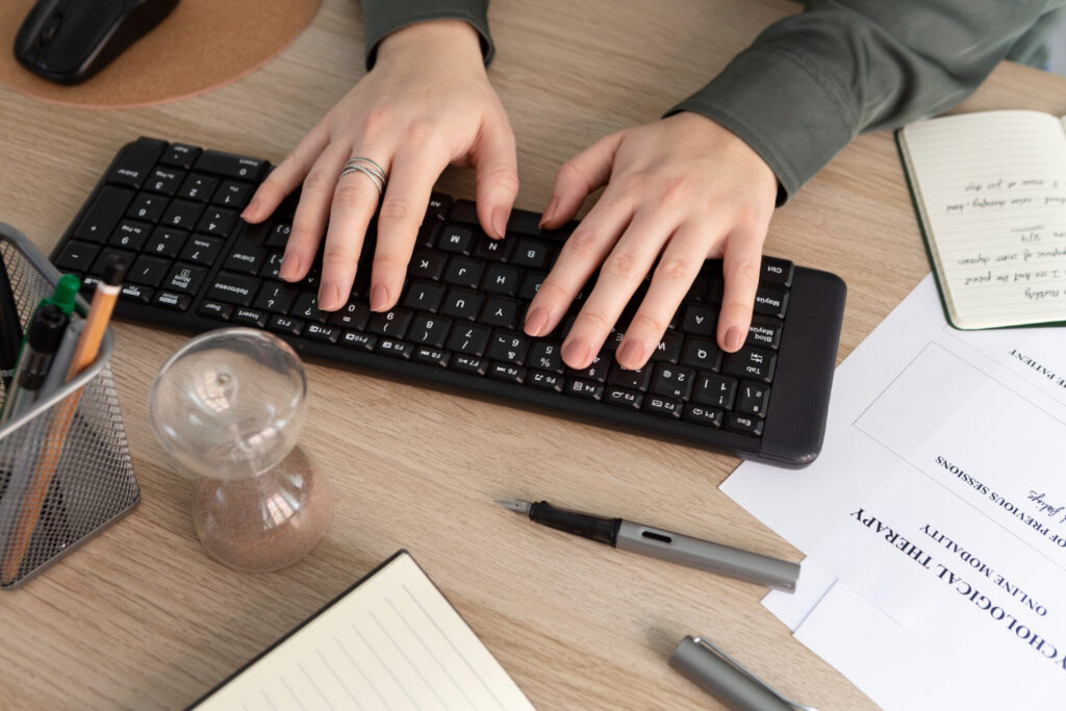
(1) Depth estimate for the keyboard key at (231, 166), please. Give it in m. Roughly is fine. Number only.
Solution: 0.64
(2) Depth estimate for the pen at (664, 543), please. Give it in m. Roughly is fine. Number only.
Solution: 0.54
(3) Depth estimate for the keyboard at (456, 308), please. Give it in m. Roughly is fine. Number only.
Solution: 0.59
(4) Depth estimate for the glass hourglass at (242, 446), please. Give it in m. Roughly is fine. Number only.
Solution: 0.48
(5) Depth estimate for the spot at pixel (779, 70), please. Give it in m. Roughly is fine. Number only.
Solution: 0.66
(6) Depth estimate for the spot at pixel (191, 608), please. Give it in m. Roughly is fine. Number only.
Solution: 0.53
